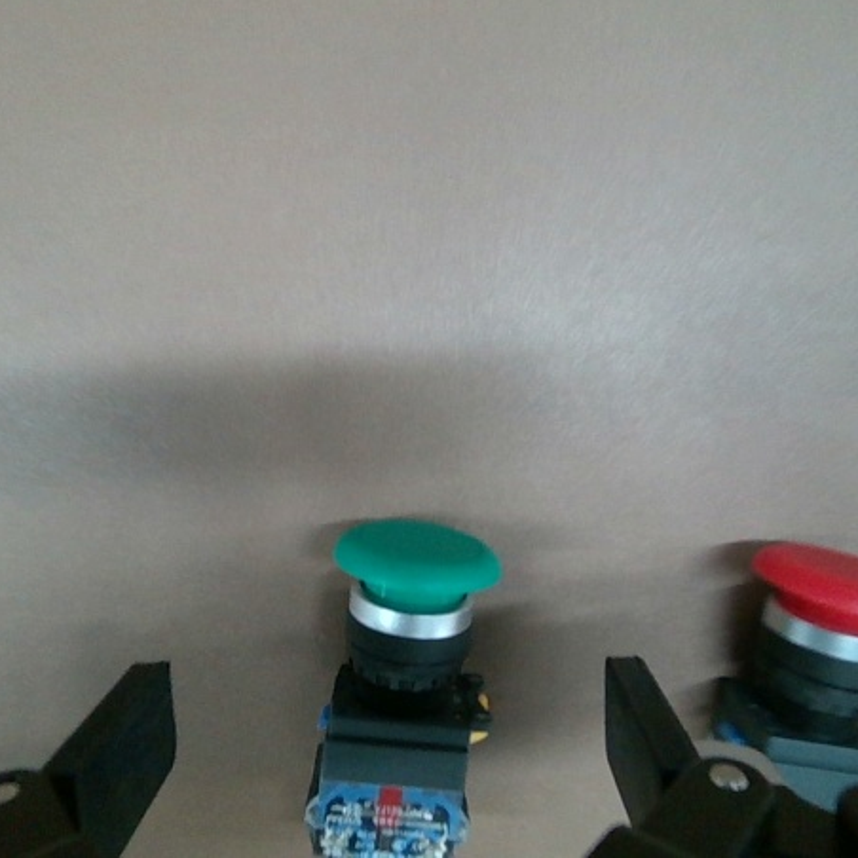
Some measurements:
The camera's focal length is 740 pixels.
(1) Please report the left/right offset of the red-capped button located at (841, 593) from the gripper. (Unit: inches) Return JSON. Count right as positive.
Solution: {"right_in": 4}
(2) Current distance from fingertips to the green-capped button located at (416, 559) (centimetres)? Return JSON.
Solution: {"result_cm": 3}
